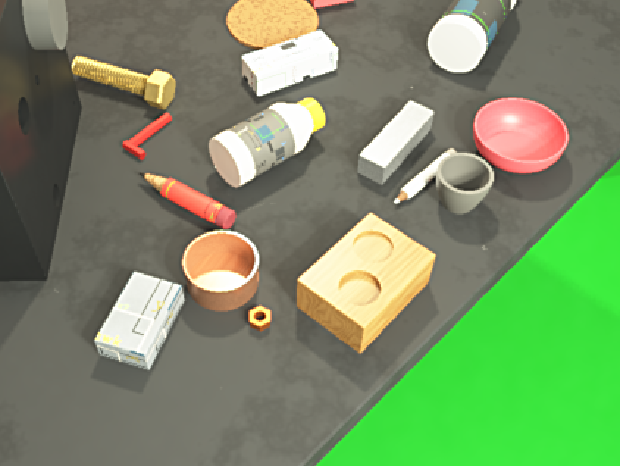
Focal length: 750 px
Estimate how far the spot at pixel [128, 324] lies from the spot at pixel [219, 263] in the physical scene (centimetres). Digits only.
9.8
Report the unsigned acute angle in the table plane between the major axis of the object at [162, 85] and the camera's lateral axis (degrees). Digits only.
21
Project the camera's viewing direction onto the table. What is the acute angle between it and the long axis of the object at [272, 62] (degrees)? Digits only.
58
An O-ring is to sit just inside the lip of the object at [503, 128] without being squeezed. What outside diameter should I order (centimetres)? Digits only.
8.2
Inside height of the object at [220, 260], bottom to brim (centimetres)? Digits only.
2.7
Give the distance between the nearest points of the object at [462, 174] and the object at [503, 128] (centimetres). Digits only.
2.1
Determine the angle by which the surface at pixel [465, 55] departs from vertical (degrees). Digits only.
0
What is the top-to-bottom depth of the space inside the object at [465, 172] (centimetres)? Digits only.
3.4
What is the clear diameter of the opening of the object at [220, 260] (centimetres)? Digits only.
5.6
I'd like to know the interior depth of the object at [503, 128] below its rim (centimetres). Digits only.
2.7
